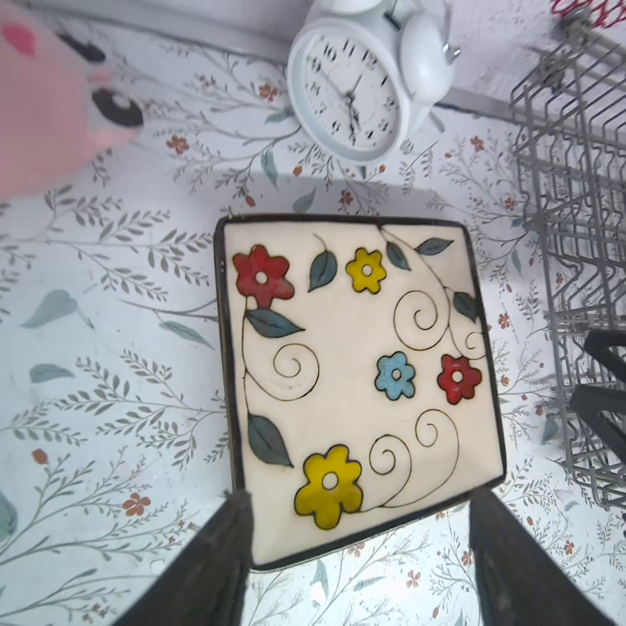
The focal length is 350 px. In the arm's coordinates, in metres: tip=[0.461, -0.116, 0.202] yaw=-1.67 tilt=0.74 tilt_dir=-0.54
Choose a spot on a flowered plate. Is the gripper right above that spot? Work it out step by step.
Flowered plate: at (365, 405)
Where the gripper would land: (278, 436)
Gap right in the picture ≈ 0.064 m
Gap up in the picture ≈ 0.016 m
Picture right, in the arm's axes = (cos(yaw), sin(yaw)) = (cos(-1.67), sin(-1.67)) = (-0.099, -0.995)
Picture up, in the arm's axes = (-sin(yaw), cos(yaw)) = (0.995, -0.099)
Move = gap right * picture right + gap up * picture up = 0.064 * (-0.099, -0.995) + 0.016 * (0.995, -0.099) = (0.010, -0.065) m
Goal = tip + move = (0.461, -0.116) + (0.010, -0.065) = (0.471, -0.181) m
Distance to move = sqrt(0.010^2 + (-0.065)^2) = 0.066 m
Lined up (within 0.02 m)? 0.066 >= 0.02, so no
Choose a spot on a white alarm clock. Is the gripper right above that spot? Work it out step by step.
White alarm clock: at (372, 50)
Where the gripper would land: (278, 436)
Gap right in the picture ≈ 0.042 m
Gap up in the picture ≈ 0.231 m
Picture right, in the arm's axes = (cos(yaw), sin(yaw)) = (cos(-1.67), sin(-1.67)) = (-0.099, -0.995)
Picture up, in the arm's axes = (-sin(yaw), cos(yaw)) = (0.995, -0.099)
Move = gap right * picture right + gap up * picture up = 0.042 * (-0.099, -0.995) + 0.231 * (0.995, -0.099) = (0.226, -0.065) m
Goal = tip + move = (0.461, -0.116) + (0.226, -0.065) = (0.687, -0.181) m
Distance to move = sqrt(0.226^2 + (-0.065)^2) = 0.235 m
Lined up (within 0.02 m)? 0.235 >= 0.02, so no
